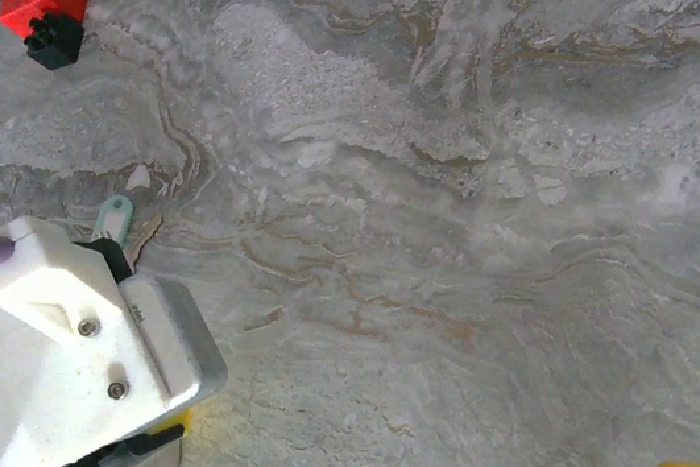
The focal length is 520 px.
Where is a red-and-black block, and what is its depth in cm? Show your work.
Position in the image: (41, 9)
Edges: (5, 25), (81, 25)
Apparent span = 81 − 5 = 76 px
Actual span ≈ 6.2 cm
Depth = focal length × actual span ÷ apparent span = 520 × 6.2 ÷ 76 = 42.4 cm
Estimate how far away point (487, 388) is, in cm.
20.6
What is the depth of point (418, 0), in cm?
27.3
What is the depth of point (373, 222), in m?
0.248
